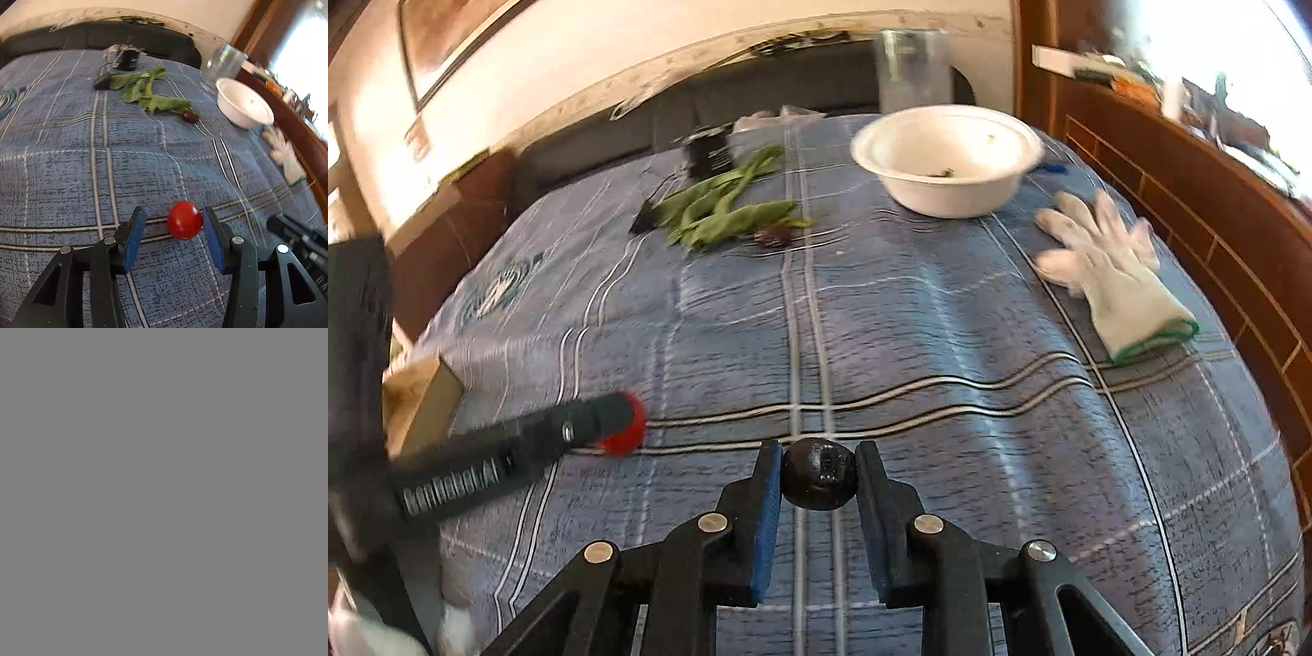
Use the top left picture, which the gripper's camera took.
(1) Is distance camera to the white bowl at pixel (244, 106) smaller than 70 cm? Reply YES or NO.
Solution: YES
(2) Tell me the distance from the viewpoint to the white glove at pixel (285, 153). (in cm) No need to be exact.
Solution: 25
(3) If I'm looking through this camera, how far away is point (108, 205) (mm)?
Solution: 122
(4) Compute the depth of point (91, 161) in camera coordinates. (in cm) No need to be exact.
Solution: 13
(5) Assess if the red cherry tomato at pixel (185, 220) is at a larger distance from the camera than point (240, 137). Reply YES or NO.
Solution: NO
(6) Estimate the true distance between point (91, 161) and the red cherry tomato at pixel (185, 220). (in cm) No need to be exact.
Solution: 9
